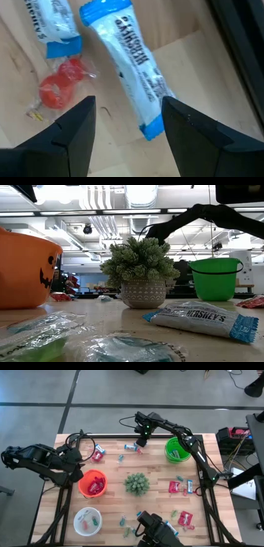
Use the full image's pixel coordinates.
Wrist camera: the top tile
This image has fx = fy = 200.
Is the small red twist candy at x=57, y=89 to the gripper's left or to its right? Left.
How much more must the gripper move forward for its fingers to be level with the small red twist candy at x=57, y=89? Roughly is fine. 4 centimetres.
